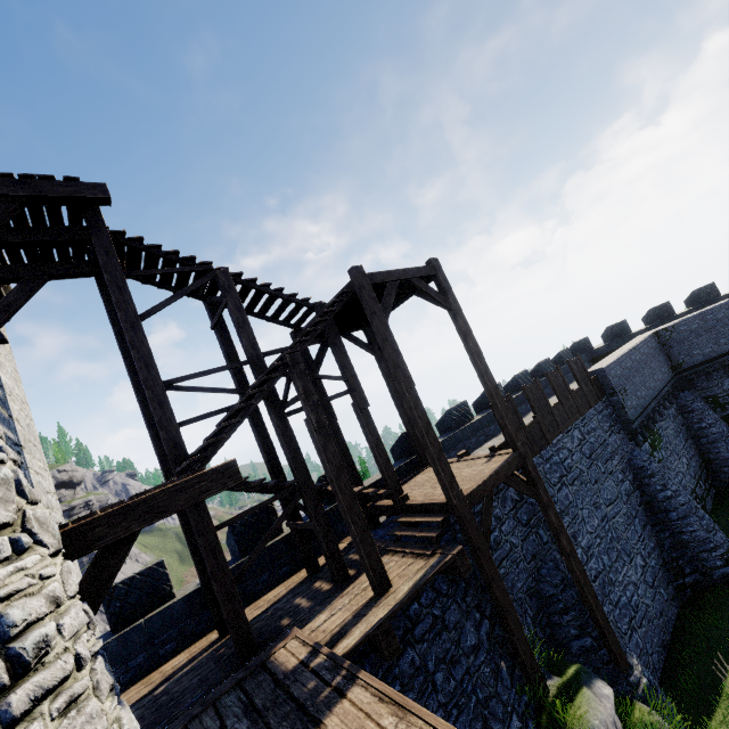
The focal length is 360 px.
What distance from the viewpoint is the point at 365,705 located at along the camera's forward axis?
4.47m

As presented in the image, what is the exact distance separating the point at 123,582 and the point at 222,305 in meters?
6.92

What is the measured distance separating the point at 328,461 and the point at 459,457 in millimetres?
6250

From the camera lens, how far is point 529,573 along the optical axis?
1030 cm

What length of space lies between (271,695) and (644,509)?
15941mm

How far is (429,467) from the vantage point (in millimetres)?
12867

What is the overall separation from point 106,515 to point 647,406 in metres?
20.9

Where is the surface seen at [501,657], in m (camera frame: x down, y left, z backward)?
(6.30, -2.95, -7.83)

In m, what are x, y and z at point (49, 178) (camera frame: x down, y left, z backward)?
(-3.36, 5.68, -6.57)

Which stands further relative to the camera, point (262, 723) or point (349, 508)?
point (349, 508)

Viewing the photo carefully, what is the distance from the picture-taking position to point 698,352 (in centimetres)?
2061

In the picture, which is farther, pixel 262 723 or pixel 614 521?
pixel 614 521

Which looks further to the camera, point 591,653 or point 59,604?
point 591,653

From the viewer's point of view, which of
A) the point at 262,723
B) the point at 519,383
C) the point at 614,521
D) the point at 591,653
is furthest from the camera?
the point at 519,383

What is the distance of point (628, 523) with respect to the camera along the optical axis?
45.6ft

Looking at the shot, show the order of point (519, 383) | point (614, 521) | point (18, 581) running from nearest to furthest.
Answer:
point (18, 581) < point (614, 521) < point (519, 383)

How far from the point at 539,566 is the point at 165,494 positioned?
34.8 ft

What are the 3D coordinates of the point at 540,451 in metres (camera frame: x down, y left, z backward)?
(2.96, -5.98, -12.39)

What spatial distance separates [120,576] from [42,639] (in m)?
93.1

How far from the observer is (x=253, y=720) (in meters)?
5.04

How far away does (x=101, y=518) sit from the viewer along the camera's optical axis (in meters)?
4.12

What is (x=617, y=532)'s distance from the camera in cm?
1332

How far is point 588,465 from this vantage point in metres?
13.7
